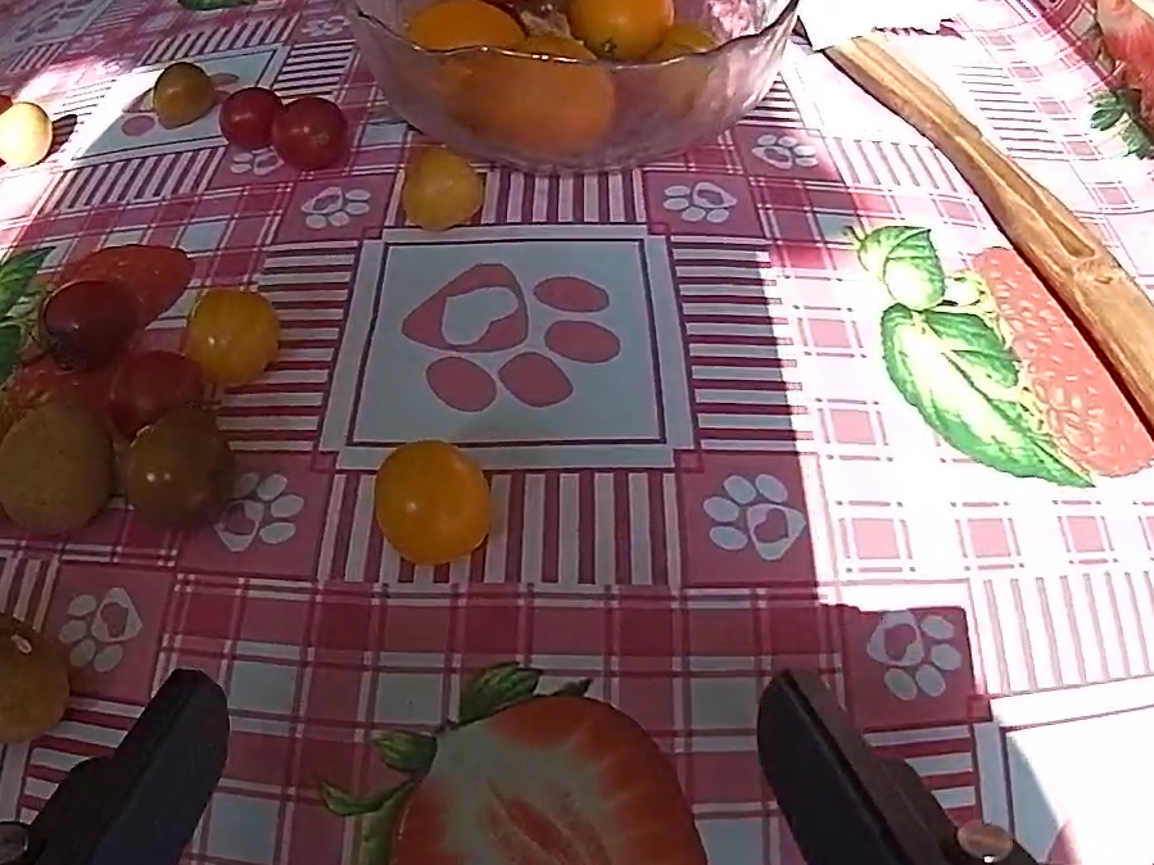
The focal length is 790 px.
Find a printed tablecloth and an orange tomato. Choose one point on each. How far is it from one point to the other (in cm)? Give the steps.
Printed tablecloth: at (896, 419), depth ≈ 15.3 cm
Orange tomato: at (434, 502), depth ≈ 13.4 cm
Gap in the image plane ≈ 9.8 cm
Depth gap = 15.3 − 13.4 = 1.9 cm
Distance = √(gap in the image plane² + depth gap²) = √(9.8² + 1.9²) = 10.0 cm
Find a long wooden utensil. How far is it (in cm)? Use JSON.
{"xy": [1050, 277], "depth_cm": 16.7}
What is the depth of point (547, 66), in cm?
15.4
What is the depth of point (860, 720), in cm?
12.1
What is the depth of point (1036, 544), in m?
0.13
